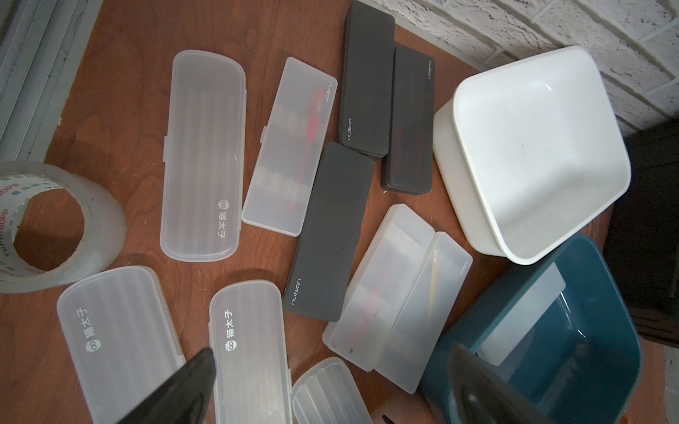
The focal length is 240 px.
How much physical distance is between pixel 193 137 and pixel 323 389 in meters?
0.315

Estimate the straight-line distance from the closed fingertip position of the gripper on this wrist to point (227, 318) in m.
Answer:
0.197

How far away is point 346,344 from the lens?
285 millimetres

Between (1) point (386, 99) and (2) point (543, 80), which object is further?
(2) point (543, 80)

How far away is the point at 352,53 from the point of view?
315 mm

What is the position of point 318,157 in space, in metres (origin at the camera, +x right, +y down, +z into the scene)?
(-0.020, -0.068, 0.294)

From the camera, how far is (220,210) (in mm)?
257

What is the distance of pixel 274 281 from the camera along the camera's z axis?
28.5 cm

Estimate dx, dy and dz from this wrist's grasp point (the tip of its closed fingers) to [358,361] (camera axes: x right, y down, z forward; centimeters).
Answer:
(2.8, 11.5, 19.3)

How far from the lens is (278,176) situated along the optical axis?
27.6cm

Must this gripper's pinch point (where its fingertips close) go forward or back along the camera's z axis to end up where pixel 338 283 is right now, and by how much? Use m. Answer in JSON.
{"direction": "forward", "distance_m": 0.190}

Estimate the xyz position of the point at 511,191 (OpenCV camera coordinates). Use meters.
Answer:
(0.310, -0.041, 0.414)

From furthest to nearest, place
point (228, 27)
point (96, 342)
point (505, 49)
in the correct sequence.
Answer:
point (505, 49)
point (228, 27)
point (96, 342)

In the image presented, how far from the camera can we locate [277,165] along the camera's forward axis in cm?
27.7

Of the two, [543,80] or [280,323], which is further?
[543,80]

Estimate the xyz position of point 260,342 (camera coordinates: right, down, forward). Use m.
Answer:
(-0.080, 0.129, 0.259)

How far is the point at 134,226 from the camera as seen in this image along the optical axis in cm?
24.3

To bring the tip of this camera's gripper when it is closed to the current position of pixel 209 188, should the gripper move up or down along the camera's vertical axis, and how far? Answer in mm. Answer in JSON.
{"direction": "up", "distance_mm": 78}

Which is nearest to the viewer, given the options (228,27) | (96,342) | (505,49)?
(96,342)

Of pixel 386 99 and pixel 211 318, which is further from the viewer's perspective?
pixel 386 99

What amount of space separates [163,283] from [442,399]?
0.331 m

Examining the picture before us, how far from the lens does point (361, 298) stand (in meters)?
0.297

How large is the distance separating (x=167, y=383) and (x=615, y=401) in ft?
1.938

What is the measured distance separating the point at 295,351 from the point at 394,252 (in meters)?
0.170

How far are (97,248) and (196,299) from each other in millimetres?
96

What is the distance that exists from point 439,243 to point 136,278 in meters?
0.361

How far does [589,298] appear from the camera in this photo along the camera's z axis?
0.408m
